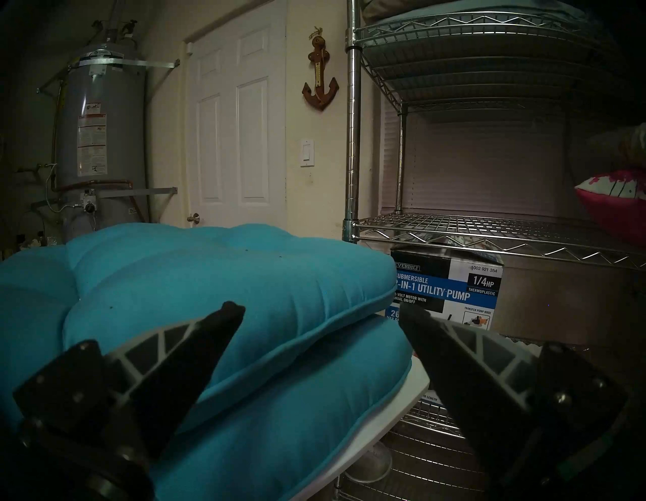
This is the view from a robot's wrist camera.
Distance to the spot at <405, 238> exceeds distance to the spot at <277, 246> by how much? Roughly is fine.
about 0.09 m
I'd like the distance from the camera to the spot at <284, 176>. Roughly is fine.
about 1.14 m
How far away from the viewer does the spot at <368, 355> sit? Roughly is fine.
about 0.27 m
From where this photo was taken, how far away is the spot at <471, 214>? Roughly is fine.
about 0.87 m
Checking: how far is the spot at <191, 112> from my camera right now? Roughly is fine.
about 1.39 m
How far does the spot at <177, 194> lie from the point of view of this shot? Roughly is fine.
about 1.53 m
